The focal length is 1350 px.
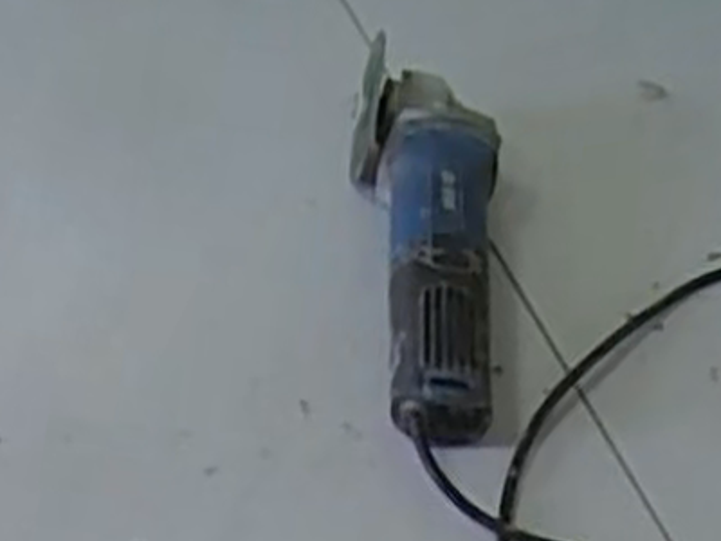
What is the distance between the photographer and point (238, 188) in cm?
87.1

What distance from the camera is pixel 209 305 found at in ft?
2.610

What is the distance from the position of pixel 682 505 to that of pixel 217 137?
1.344 feet

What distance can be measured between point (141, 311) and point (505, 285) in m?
0.211

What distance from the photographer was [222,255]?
831mm

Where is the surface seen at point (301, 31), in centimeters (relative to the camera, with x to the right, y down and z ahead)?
(-4.1, -16.5, 96.7)

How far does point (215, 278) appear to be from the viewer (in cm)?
81.6

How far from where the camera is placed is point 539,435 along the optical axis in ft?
2.338

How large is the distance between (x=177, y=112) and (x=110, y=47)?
6.9 centimetres

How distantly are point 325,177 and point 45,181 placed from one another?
174 millimetres

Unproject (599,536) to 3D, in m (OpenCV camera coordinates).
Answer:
(0.118, 0.131, 0.657)

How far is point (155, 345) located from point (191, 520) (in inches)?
4.94

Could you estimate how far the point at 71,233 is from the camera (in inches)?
32.65

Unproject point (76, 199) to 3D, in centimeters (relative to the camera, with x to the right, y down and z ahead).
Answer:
(-17.6, -4.3, 84.7)

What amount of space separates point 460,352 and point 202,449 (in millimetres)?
145

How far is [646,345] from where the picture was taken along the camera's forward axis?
74.6 centimetres

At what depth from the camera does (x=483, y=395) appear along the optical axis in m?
0.681

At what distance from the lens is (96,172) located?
0.867 m
